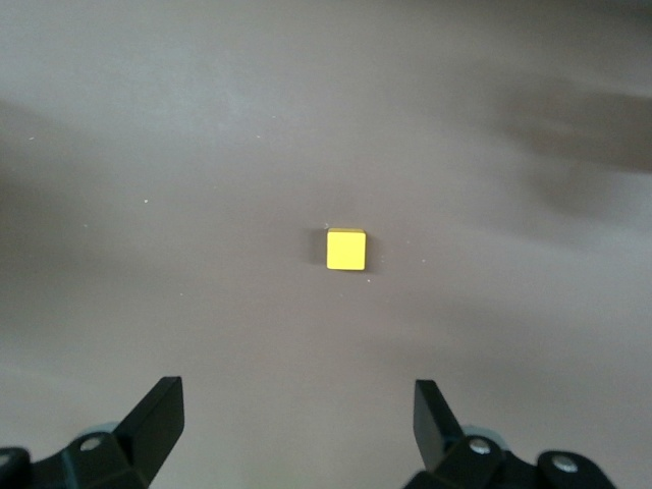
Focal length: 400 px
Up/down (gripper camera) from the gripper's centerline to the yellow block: Up
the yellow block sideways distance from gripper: 1.4 inches to the right
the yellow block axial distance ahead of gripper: 14.2 inches
